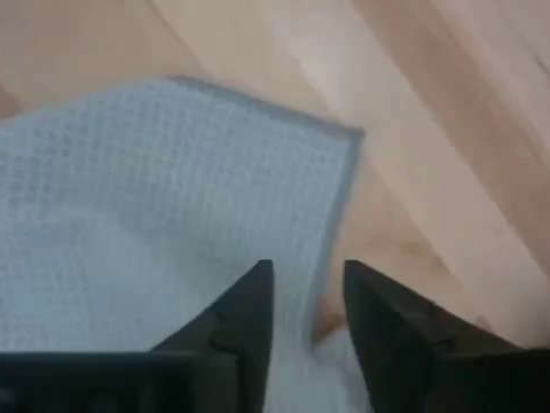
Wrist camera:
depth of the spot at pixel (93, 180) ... 21.4 centimeters
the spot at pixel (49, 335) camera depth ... 22.0 centimeters
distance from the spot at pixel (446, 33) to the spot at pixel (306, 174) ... 11.4 centimeters
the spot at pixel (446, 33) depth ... 21.3 centimeters
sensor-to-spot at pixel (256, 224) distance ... 21.8 centimeters
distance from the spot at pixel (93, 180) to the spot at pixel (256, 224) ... 9.8 centimeters
